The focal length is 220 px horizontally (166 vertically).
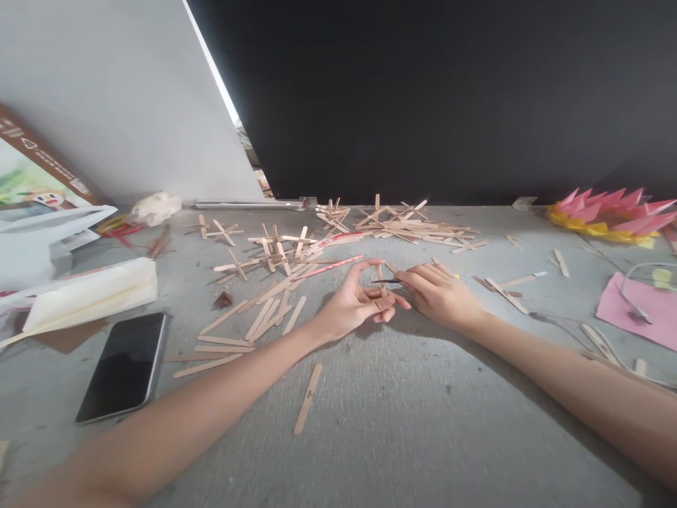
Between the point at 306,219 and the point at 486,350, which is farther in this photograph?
the point at 306,219

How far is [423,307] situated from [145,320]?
23.03 inches

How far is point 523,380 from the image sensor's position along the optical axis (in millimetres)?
291

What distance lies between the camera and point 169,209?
0.614 metres

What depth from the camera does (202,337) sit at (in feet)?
1.185

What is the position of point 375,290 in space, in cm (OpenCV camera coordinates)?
(5.8, 7.4, 34.2)

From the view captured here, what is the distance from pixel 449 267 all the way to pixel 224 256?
1.557 feet

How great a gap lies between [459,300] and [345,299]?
0.508 feet

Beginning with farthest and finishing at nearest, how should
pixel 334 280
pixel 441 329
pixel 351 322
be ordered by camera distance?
pixel 334 280
pixel 441 329
pixel 351 322

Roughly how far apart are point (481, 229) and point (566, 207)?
0.633 feet

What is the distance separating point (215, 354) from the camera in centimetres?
33.9

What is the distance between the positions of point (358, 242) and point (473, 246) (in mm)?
252

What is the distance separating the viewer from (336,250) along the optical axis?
1.617 ft

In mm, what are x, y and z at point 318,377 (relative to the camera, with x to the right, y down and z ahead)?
(-27, 224, 307)

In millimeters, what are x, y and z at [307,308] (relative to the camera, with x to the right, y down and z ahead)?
(-53, 125, 389)

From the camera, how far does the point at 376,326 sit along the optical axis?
1.167 ft

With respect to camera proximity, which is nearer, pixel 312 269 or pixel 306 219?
pixel 312 269

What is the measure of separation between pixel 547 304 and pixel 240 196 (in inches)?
29.11

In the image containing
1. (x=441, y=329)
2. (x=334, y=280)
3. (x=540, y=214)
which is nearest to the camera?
(x=441, y=329)

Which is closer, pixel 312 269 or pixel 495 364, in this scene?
pixel 495 364

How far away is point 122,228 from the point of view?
59.2cm

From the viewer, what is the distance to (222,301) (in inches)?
15.79

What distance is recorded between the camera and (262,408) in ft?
0.937
